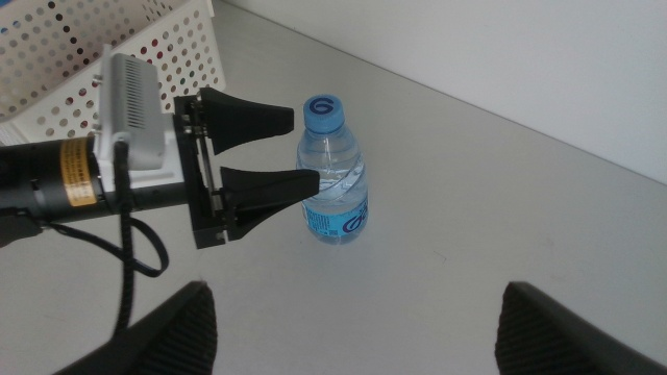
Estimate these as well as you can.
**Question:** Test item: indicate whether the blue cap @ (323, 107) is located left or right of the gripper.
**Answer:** left

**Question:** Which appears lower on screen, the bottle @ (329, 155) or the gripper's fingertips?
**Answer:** the gripper's fingertips

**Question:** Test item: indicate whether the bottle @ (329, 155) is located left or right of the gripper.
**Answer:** left

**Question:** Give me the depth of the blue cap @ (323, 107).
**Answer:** 377 mm

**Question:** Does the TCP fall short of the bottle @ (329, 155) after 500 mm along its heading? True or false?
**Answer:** false

